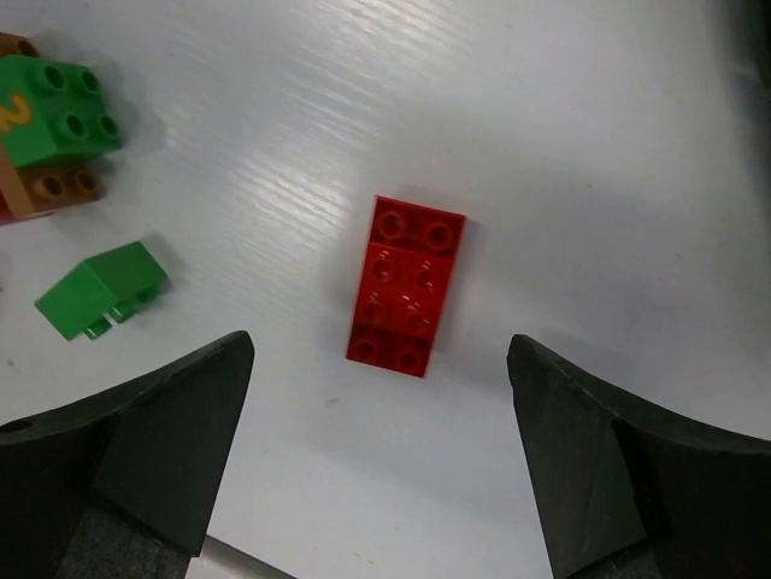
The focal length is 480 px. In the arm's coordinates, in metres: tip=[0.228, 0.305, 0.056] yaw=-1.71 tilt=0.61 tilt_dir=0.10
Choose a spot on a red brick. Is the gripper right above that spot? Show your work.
Red brick: pixel (405, 284)
Where the gripper would land: (392, 317)
Error right in the picture ~ 0.004 m
Error up in the picture ~ 0.013 m
Picture right, in the arm's axes = (cos(yaw), sin(yaw)) = (cos(-1.71), sin(-1.71)) = (-0.139, -0.990)
Picture up, in the arm's axes = (-sin(yaw), cos(yaw)) = (0.990, -0.139)
Move = error right * picture right + error up * picture up = 0.004 * (-0.139, -0.990) + 0.013 * (0.990, -0.139) = (0.012, -0.006) m
Goal = tip + move = (0.228, 0.305) + (0.012, -0.006) = (0.240, 0.299) m
Length of the move = sqrt(0.012**2 + (-0.006)**2) = 0.013 m
Lined up (within 0.02 m)? 0.013 < 0.02, so yes
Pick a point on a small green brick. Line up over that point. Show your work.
Small green brick: pixel (99, 290)
Where the gripper would land: (392, 317)
Error right in the picture ~ -0.106 m
Error up in the picture ~ 0.010 m
Picture right, in the arm's axes = (cos(yaw), sin(yaw)) = (cos(-1.71), sin(-1.71)) = (-0.139, -0.990)
Picture up, in the arm's axes = (-sin(yaw), cos(yaw)) = (0.990, -0.139)
Move = error right * picture right + error up * picture up = -0.106 * (-0.139, -0.990) + 0.010 * (0.990, -0.139) = (0.025, 0.104) m
Goal = tip + move = (0.228, 0.305) + (0.025, 0.104) = (0.253, 0.409) m
Length of the move = sqrt(0.025**2 + 0.104**2) = 0.107 m
Already lined up (within 0.02 m)? 0.107 >= 0.02, so no
